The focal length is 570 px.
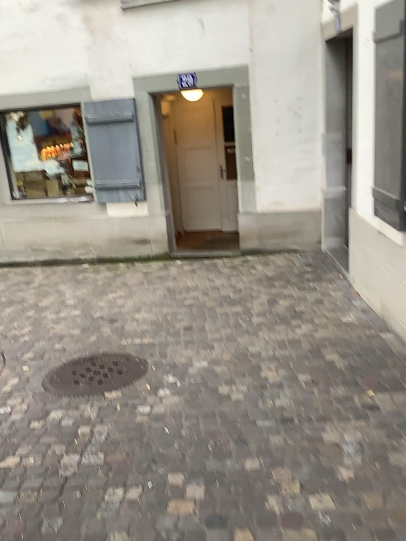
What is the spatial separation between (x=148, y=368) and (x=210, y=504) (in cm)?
156

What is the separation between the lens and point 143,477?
2.60 m

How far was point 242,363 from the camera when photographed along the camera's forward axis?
3770mm

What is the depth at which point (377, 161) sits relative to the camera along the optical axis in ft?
13.5

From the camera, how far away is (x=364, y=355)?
368cm

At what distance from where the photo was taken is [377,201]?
4.15 meters

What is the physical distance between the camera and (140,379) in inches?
145

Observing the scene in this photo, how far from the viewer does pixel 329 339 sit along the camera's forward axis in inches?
158

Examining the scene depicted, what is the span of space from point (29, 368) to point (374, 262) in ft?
9.09

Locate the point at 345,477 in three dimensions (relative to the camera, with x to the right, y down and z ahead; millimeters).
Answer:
(609, 886, 2441)

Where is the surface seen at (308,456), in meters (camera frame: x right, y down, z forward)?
(0.49, 0.86, 2.64)

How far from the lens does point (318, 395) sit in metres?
3.22

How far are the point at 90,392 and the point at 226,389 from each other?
87 centimetres

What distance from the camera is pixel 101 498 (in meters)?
2.47

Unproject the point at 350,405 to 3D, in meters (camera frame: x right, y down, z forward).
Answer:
(0.79, 0.73, 3.06)
